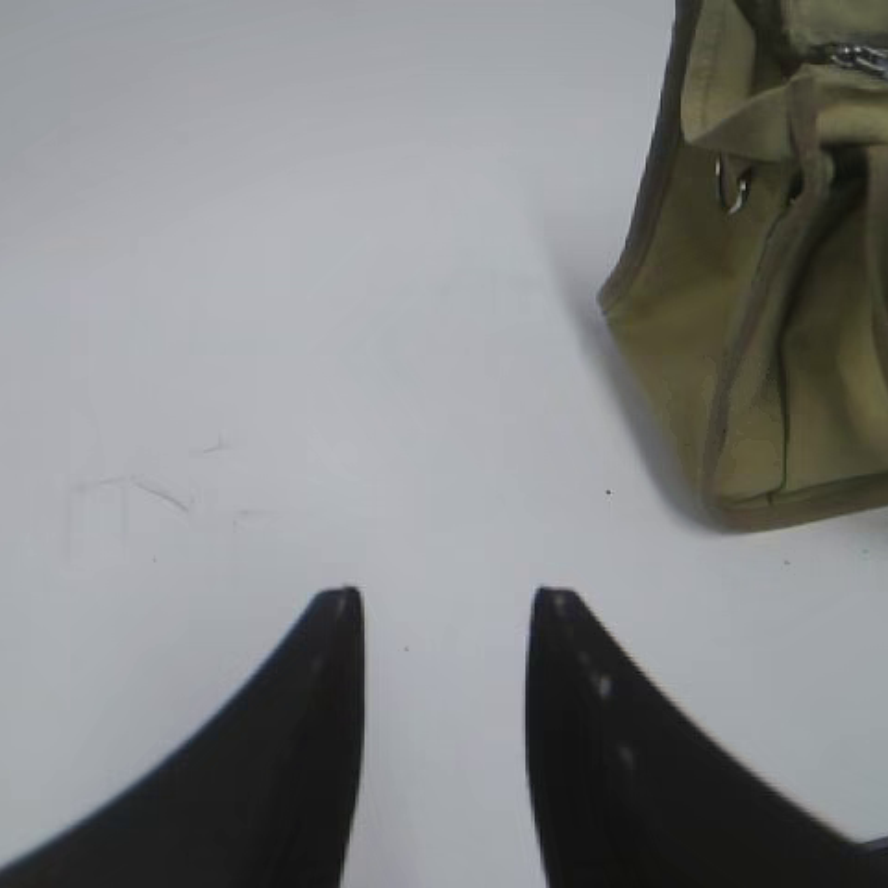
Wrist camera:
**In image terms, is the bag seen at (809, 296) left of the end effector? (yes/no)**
no

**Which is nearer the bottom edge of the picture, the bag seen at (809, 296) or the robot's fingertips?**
the robot's fingertips

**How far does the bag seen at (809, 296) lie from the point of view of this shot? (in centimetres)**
~35.2 cm

